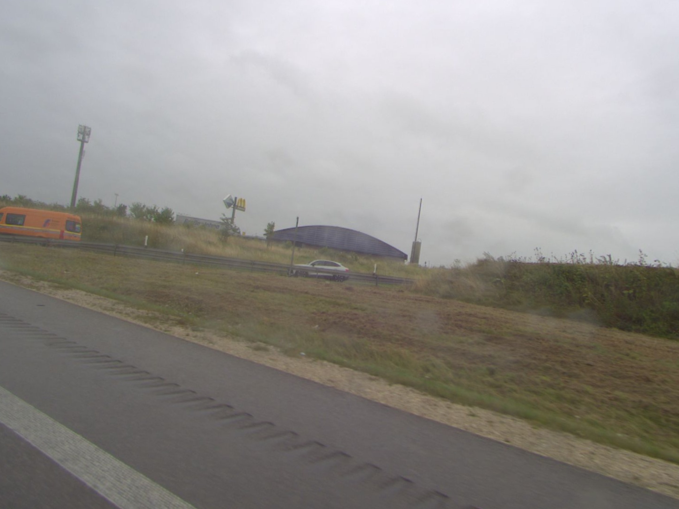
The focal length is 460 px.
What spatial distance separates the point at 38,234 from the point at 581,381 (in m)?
36.4

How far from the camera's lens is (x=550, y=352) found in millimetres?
9837

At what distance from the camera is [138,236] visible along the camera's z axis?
43448mm

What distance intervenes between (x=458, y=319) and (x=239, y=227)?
4459 cm

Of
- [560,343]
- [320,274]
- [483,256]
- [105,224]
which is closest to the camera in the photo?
[560,343]

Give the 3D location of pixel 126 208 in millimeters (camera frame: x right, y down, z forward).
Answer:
(-25008, -5145, 56666)

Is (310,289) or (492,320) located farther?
(310,289)

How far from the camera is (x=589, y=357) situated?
31.4ft

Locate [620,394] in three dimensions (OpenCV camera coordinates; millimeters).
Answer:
(4609, 2210, 7204)

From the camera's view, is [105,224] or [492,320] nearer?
[492,320]

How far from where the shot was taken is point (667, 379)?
7.87 meters

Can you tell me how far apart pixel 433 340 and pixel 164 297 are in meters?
8.23

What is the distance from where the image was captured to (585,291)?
71.0 ft

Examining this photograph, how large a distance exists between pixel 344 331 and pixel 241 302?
3.84m

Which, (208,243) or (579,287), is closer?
(579,287)

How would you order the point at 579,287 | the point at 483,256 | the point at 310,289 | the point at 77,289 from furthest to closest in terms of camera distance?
1. the point at 483,256
2. the point at 579,287
3. the point at 310,289
4. the point at 77,289

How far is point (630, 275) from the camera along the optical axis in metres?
20.9

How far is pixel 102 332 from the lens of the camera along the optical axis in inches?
280

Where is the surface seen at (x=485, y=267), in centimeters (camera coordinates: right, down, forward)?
(852, 75, 2636)

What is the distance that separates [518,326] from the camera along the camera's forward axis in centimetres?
1428

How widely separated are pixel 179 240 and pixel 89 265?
2735 centimetres

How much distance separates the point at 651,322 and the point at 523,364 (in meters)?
14.2

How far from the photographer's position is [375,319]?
1184 centimetres
